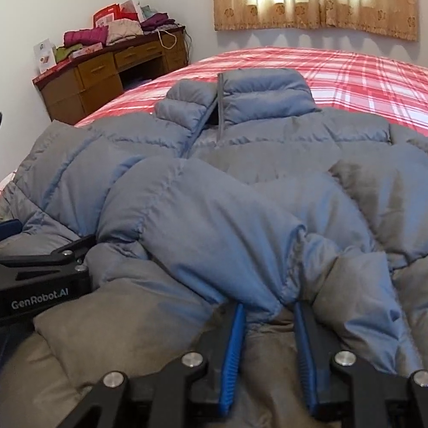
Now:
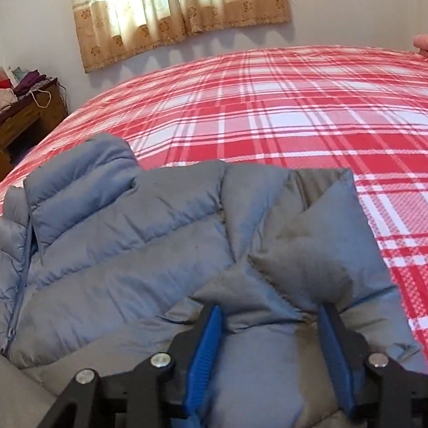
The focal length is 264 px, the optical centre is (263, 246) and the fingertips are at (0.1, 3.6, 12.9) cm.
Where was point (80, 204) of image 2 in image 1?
[272, 106]
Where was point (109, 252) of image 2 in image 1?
[305, 138]
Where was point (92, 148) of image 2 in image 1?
[286, 75]
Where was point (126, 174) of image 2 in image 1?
[309, 103]
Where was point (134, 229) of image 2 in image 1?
[329, 132]
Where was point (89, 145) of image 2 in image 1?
[283, 72]
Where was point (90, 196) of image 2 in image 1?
[281, 105]
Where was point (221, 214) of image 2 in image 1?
[392, 143]
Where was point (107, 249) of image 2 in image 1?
[303, 136]
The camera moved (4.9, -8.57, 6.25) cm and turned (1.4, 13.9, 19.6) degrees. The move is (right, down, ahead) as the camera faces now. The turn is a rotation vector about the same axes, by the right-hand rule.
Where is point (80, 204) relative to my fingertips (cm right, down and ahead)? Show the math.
Same point in image 1: (272, 106)
Lens distortion: too large to triangulate
Depth ≈ 16.8 cm
Right of the camera ≈ -14.3 cm
Down from the camera ≈ -3.3 cm
From the fingertips = (right, down, depth) − fingertips = (-14.3, -3.3, 16.8) − (0.1, 3.6, 12.9) = (-14.4, -6.9, 3.9) cm
If I closed now, would that point be between the fingertips? no
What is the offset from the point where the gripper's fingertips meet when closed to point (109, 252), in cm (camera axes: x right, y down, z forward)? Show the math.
Same point in image 1: (305, 138)
Lens distortion: too large to triangulate
Depth ≈ 13.7 cm
Right of the camera ≈ -9.1 cm
Down from the camera ≈ 0.4 cm
From the fingertips = (right, down, depth) − fingertips = (-9.1, 0.4, 13.7) − (0.1, 3.6, 12.9) = (-9.2, -3.2, 0.8) cm
If I closed now, would that point be between the fingertips? no
